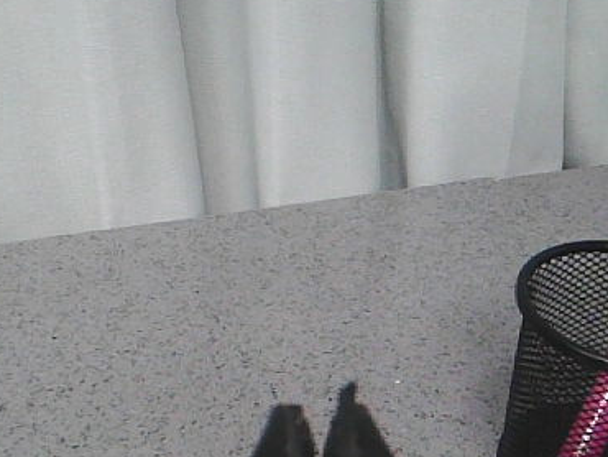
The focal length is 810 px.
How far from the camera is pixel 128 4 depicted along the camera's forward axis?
47.0cm

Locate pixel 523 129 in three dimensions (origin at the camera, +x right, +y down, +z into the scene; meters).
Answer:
(0.163, -0.074, 0.601)

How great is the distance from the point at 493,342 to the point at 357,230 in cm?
13.9

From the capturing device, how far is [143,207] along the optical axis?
21.73 inches

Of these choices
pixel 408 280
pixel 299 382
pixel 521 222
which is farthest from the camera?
pixel 521 222

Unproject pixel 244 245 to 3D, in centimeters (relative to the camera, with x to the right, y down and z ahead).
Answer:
(-4.0, 1.1, 53.5)

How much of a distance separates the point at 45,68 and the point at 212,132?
119 mm

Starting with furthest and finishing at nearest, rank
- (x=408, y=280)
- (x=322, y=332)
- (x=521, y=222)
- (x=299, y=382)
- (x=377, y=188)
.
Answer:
(x=377, y=188) > (x=521, y=222) > (x=408, y=280) > (x=322, y=332) > (x=299, y=382)

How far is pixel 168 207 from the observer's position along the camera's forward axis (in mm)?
559

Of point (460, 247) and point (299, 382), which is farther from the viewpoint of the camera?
point (460, 247)

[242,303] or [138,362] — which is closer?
[138,362]

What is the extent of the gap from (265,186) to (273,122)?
0.175ft

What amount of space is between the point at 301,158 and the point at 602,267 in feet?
0.86

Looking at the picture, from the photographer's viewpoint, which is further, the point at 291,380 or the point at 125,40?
the point at 125,40

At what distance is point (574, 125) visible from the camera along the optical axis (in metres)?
0.66

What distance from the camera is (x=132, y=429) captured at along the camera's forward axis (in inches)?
15.45

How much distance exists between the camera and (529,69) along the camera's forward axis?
22.48 inches

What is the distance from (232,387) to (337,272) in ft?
0.40

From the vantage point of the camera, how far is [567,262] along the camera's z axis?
35.0 centimetres

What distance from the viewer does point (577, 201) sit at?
1.900ft

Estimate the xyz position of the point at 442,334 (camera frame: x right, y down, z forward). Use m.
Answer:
(0.078, 0.059, 0.452)

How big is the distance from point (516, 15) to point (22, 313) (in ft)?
1.21

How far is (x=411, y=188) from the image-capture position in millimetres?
602
